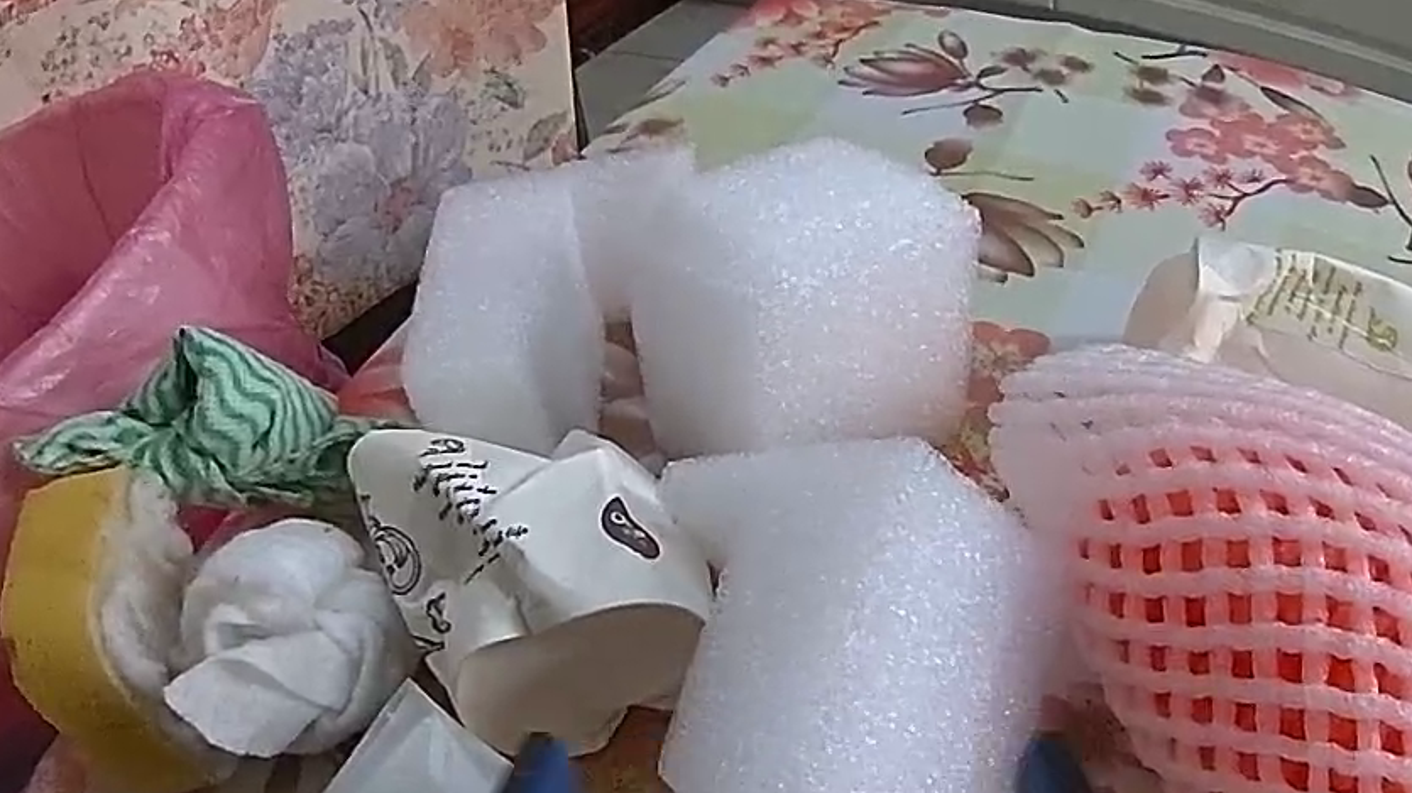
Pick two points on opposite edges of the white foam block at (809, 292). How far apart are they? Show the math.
Actual span ≈ 7.2 cm
Edge pixels: (631, 305), (972, 282)
Apparent span = sqrt((972 - 631)^2 + (305 - 282)^2) = 342 px
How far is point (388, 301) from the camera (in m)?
0.596
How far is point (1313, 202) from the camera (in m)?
0.313
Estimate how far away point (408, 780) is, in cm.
17.6
